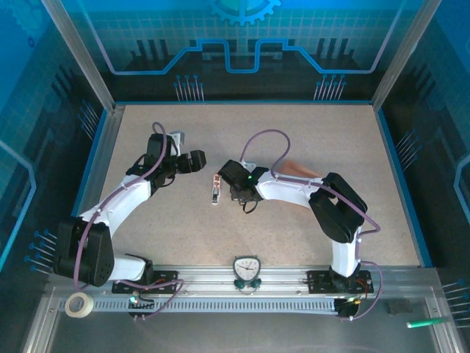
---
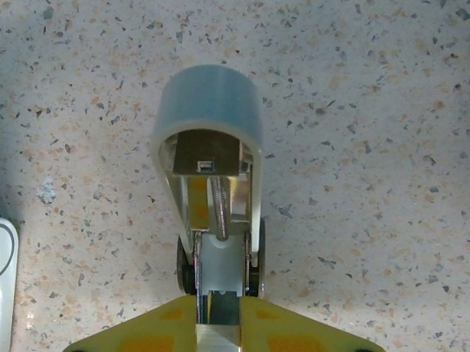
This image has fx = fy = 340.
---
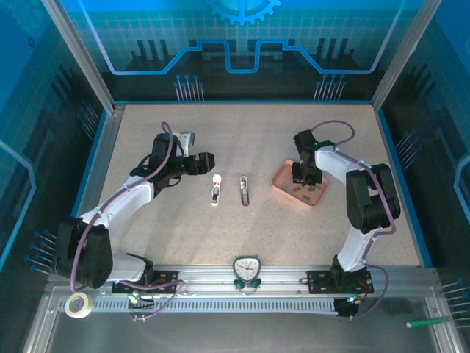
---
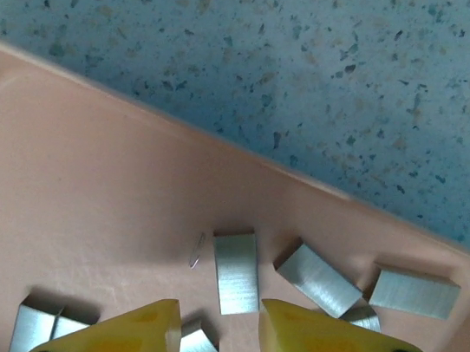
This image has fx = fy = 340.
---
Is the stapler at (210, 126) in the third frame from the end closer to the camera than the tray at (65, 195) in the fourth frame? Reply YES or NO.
YES
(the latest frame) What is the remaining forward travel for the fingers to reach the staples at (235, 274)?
1.5 cm
